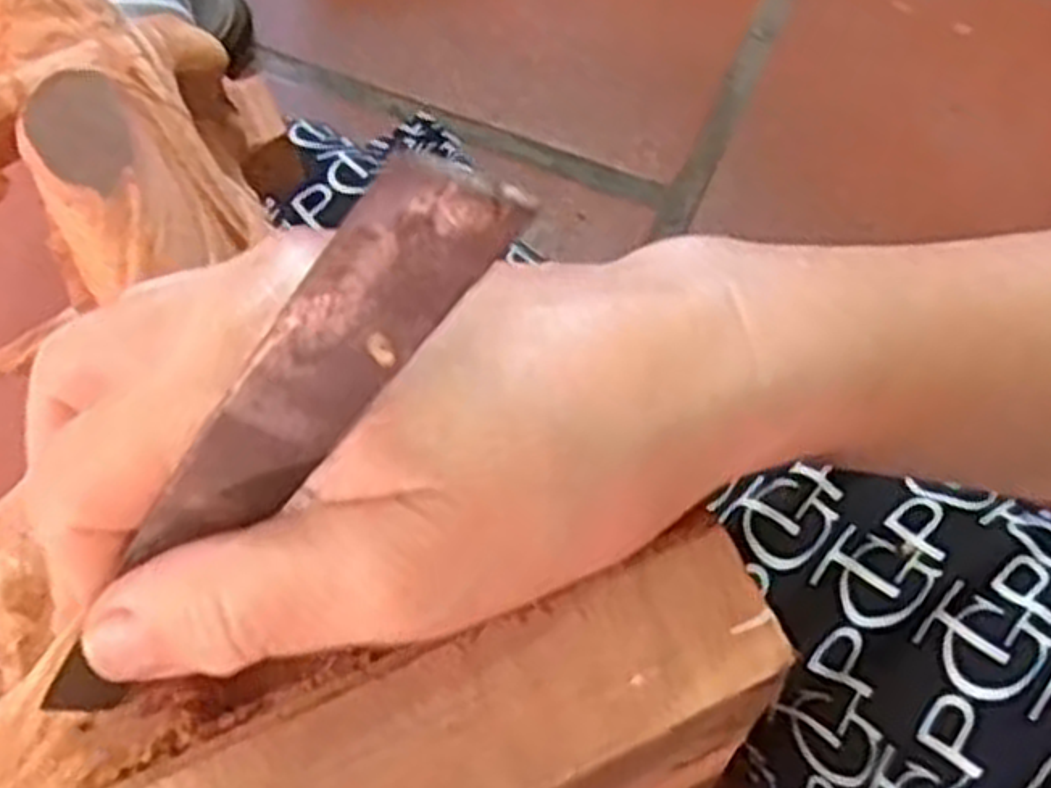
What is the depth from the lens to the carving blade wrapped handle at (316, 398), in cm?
19.2
